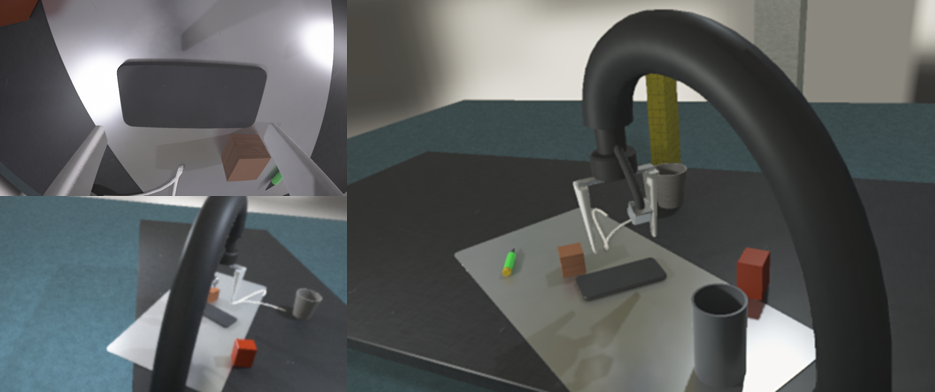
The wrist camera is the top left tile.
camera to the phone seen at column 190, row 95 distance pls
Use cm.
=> 16.3 cm from the camera.
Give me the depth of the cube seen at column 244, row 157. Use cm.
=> 16.0 cm from the camera.
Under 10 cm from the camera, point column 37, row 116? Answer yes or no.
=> no
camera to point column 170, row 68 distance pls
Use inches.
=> Its depth is about 5.9 in.
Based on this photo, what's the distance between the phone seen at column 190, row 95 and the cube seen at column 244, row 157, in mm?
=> 90 mm or so.
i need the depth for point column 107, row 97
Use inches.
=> Looks like 6.9 in.
